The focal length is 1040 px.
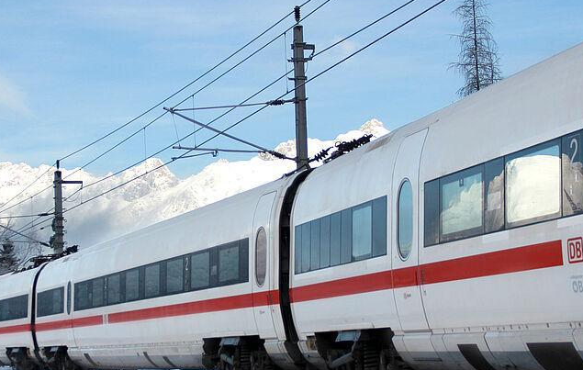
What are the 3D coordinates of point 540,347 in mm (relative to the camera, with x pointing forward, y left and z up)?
(9972, -2361, -1543)

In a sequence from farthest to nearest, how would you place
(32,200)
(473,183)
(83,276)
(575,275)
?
(32,200)
(83,276)
(473,183)
(575,275)

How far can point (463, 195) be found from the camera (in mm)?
11116

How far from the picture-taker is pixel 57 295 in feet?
91.1

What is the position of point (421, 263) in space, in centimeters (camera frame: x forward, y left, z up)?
(1177, -147, -89)

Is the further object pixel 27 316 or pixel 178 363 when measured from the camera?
pixel 27 316

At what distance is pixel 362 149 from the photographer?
1426 cm

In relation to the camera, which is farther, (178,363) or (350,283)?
(178,363)

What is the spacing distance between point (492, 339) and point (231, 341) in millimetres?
7687

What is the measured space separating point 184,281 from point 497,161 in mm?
9678

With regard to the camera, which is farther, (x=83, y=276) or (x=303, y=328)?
(x=83, y=276)

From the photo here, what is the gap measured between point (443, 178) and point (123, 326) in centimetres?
1258

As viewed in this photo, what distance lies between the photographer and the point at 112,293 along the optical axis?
917 inches

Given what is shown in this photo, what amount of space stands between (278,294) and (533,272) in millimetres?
6398

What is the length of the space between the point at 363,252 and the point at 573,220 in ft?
13.6

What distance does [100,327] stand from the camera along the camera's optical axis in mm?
24106

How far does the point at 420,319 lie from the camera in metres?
11.8

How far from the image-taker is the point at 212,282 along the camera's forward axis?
18.0 m

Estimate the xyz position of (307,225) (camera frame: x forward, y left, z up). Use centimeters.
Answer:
(1509, -22, -58)

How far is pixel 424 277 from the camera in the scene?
11.7m

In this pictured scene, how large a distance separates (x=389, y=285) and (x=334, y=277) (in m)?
1.64

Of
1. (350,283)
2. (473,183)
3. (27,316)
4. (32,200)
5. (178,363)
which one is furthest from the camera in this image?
(32,200)

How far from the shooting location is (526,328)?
10007 millimetres
